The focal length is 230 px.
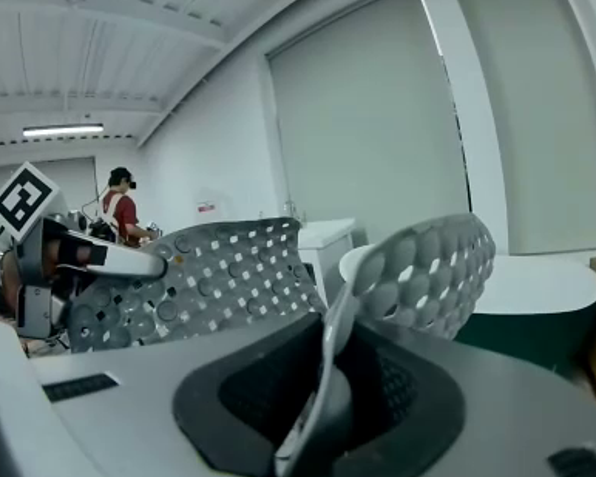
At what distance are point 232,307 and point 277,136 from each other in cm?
209.7

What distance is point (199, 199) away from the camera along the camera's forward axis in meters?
2.594

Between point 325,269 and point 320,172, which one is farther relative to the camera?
point 320,172

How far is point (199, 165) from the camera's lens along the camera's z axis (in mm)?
2897

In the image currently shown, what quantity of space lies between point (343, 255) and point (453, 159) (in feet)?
3.243

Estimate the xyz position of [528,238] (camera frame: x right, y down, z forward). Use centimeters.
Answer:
(144.4, 5.9, 106.2)

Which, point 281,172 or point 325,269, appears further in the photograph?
point 281,172

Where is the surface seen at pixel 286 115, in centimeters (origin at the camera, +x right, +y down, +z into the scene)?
(-13.4, -114.6, 199.4)

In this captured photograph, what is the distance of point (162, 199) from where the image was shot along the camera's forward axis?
4.016 m

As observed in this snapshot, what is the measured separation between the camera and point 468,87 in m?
0.937

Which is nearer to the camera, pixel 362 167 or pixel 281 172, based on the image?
pixel 362 167

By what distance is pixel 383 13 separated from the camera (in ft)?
3.831

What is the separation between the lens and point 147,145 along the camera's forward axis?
163.97 inches

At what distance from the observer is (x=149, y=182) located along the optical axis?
440.6 cm

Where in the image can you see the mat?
(417,264)

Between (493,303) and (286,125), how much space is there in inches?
83.82

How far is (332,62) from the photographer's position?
1.555m

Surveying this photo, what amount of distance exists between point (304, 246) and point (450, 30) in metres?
1.633
